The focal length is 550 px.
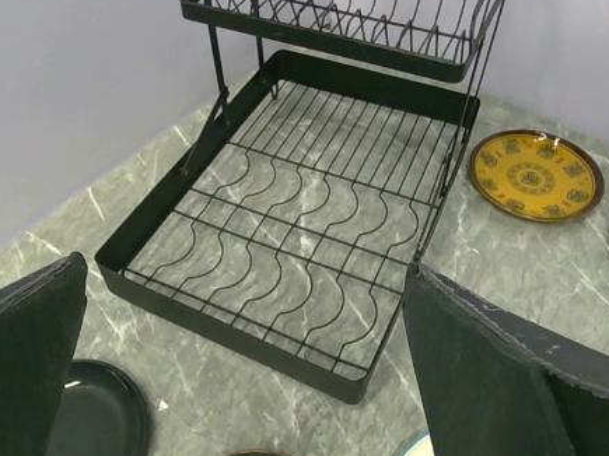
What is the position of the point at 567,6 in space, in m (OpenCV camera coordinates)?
(0.321, -0.271, 0.678)

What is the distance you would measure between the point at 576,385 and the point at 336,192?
59.5 centimetres

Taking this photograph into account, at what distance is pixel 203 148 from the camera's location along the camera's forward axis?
664 millimetres

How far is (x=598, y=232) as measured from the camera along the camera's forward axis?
63.4 centimetres

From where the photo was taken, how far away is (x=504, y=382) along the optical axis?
8.9 centimetres

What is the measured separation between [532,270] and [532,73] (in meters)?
0.307

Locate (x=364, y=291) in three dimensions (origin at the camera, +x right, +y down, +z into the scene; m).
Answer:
(0.062, 0.066, 0.582)

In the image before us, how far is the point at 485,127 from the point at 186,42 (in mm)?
413

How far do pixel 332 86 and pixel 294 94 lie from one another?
0.186 ft

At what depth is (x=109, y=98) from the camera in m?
0.646

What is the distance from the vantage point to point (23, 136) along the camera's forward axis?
576 millimetres

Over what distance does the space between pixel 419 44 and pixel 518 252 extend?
15.31 inches

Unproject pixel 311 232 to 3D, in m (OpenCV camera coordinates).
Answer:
(0.007, 0.005, 0.626)

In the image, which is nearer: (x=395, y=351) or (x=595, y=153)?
(x=395, y=351)

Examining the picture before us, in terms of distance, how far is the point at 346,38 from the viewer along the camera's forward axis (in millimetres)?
446

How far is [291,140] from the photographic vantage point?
0.722 m

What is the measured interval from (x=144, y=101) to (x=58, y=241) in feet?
0.685

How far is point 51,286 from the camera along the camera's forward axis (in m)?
0.123

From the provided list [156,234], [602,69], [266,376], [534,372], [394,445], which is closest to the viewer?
[534,372]

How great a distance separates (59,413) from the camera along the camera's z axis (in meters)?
0.494

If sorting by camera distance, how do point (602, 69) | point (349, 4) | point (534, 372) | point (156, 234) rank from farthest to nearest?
point (349, 4)
point (602, 69)
point (156, 234)
point (534, 372)

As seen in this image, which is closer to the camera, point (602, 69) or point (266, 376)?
point (266, 376)
